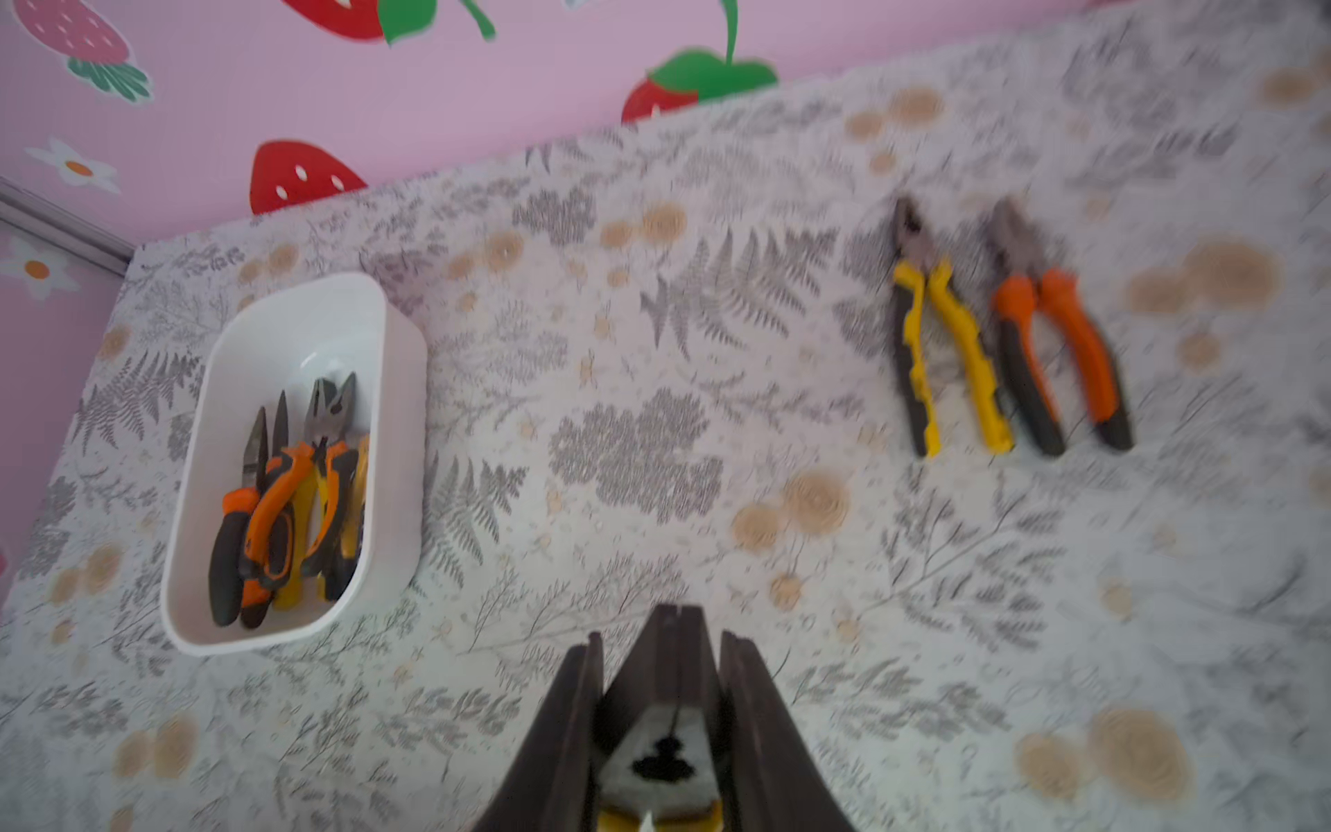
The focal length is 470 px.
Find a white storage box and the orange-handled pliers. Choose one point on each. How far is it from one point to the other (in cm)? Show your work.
White storage box: pixel (326, 327), depth ≈ 41.1 cm
Orange-handled pliers: pixel (1037, 284), depth ≈ 29.8 cm
Gap in the image plane ≈ 53.3 cm
Depth gap = 41.1 - 29.8 = 11.3 cm
Straight-line distance = √(gap in the image plane² + depth gap²) = √(53.3² + 11.3²) = 54.5 cm
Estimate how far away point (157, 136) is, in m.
0.461
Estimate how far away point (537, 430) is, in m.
0.361
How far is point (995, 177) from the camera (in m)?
0.342
